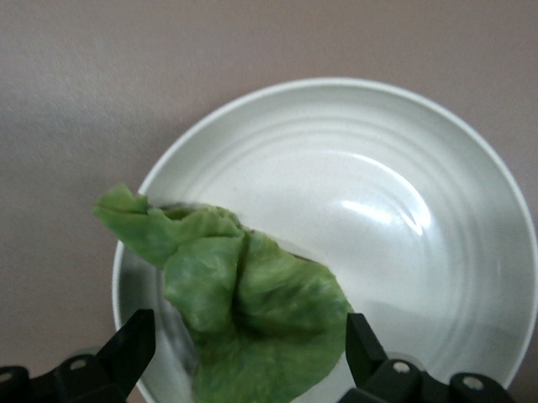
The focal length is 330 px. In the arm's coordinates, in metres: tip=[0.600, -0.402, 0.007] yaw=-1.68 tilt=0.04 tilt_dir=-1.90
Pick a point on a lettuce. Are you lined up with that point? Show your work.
Lettuce: at (244, 310)
Going straight down, the gripper lands at: (251, 328)
Gap right in the picture ≈ -0.002 m
Gap up in the picture ≈ 0.013 m
Picture right, in the arm's axes = (cos(yaw), sin(yaw)) = (cos(-1.68), sin(-1.68)) = (-0.109, -0.994)
Picture up, in the arm's axes = (-sin(yaw), cos(yaw)) = (0.994, -0.109)
Move = gap right × picture right + gap up × picture up = -0.002 × (-0.109, -0.994) + 0.013 × (0.994, -0.109) = (0.013, 0.001) m
New position = tip + move = (0.600, -0.402) + (0.013, 0.001) = (0.613, -0.401) m
Length of the move = √(0.013² + 0.001²) = 0.013 m
Lined up (within 0.02 m)? 0.013 < 0.02, so yes
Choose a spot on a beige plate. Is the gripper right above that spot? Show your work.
Beige plate: at (420, 168)
Going straight down, the gripper lands at: (251, 328)
Gap right in the picture ≈ 0.085 m
Gap up in the picture ≈ 0.079 m
Picture right, in the arm's axes = (cos(yaw), sin(yaw)) = (cos(-1.68), sin(-1.68)) = (-0.109, -0.994)
Picture up, in the arm's axes = (-sin(yaw), cos(yaw)) = (0.994, -0.109)
Move = gap right × picture right + gap up × picture up = 0.085 × (-0.109, -0.994) + 0.079 × (0.994, -0.109) = (0.069, -0.093) m
New position = tip + move = (0.600, -0.402) + (0.069, -0.093) = (0.669, -0.495) m
Length of the move = √(0.069² + (-0.093)²) = 0.116 m
Lined up (within 0.02 m)? 0.116 ≥ 0.02, so no
